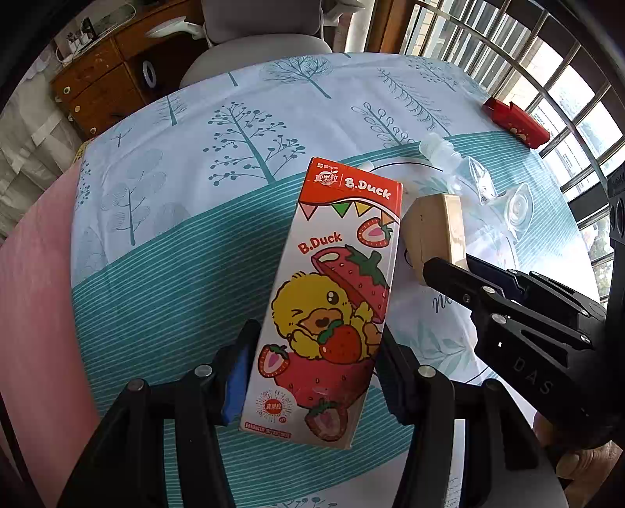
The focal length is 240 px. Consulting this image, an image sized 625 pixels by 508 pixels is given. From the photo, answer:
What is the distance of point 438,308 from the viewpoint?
15.7 cm

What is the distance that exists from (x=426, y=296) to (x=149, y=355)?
0.678 feet

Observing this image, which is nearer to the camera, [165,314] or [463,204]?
[165,314]

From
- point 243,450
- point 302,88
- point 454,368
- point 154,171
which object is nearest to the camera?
point 243,450

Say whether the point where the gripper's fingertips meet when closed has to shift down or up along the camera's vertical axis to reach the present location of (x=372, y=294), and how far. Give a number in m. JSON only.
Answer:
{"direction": "up", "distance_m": 0.022}

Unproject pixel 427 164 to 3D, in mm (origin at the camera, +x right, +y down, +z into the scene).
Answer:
(109, -94, 193)

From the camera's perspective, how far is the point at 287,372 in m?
0.087

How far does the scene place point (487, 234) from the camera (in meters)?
0.177

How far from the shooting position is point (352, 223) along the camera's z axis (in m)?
0.106

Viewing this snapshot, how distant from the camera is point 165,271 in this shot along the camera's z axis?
15.4cm

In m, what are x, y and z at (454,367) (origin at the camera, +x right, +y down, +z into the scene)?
(0.107, 0.077, 0.145)

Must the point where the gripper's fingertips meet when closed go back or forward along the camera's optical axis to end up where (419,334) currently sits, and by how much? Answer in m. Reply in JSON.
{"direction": "forward", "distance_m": 0.021}

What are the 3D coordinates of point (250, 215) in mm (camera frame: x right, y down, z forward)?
(-44, -35, 168)

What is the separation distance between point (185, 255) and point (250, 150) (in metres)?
0.103

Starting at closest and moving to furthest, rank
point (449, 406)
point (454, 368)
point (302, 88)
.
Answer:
point (449, 406)
point (454, 368)
point (302, 88)

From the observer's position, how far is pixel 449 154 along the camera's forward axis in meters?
0.167

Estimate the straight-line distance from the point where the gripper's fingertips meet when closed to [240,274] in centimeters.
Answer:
6.1

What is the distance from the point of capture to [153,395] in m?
0.063

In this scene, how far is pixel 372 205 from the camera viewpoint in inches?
4.29

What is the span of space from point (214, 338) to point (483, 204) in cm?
20.6

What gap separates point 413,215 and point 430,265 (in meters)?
0.037

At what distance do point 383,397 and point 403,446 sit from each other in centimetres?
4.8

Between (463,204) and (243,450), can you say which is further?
(463,204)

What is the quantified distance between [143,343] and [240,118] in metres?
0.215

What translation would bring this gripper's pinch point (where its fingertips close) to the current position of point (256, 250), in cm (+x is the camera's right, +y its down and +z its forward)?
(-3.7, -4.4, 3.1)

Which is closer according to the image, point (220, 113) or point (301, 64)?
point (220, 113)

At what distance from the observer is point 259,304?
152mm
